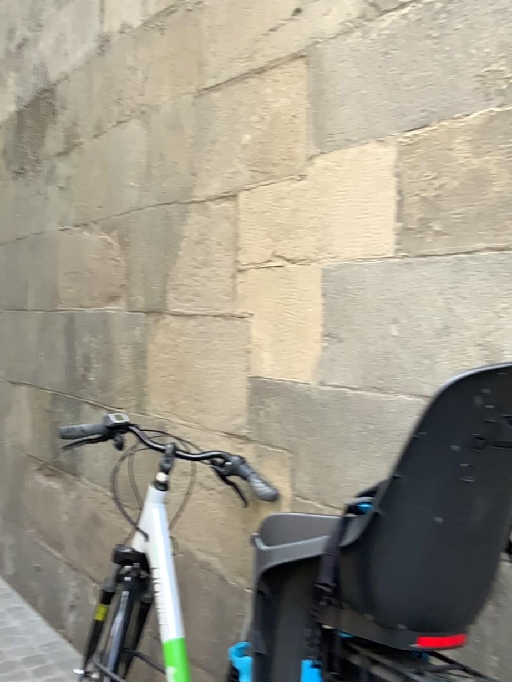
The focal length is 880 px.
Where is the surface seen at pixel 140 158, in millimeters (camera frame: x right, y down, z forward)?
(-403, -638, 3039)

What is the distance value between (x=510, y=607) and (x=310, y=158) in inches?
44.7

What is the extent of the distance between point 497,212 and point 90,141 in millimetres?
2140

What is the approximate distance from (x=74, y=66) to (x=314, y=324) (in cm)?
198

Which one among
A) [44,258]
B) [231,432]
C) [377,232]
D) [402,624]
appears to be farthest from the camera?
[44,258]

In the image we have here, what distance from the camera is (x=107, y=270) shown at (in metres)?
3.24

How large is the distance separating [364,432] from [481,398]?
0.70 m

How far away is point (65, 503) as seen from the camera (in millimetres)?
3636

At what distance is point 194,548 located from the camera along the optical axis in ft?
8.48

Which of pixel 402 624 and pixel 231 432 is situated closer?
pixel 402 624

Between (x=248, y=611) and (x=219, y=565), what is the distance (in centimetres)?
16

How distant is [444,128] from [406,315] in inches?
15.7

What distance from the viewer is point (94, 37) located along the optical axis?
3383 millimetres

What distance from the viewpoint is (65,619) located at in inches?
137

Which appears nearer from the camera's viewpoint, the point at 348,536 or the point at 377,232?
the point at 348,536

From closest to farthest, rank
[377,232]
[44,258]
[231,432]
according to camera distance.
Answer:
[377,232] < [231,432] < [44,258]

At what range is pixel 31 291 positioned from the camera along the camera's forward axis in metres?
4.03

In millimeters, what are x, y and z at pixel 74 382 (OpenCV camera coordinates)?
(-760, 173, 3646)

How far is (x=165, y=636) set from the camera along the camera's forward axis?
7.30ft

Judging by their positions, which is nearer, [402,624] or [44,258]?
[402,624]

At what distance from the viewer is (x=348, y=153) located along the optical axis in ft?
6.82

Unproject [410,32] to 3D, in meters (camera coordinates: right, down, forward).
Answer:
(0.33, -0.66, 1.90)

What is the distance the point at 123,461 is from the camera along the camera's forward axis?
10.6 ft
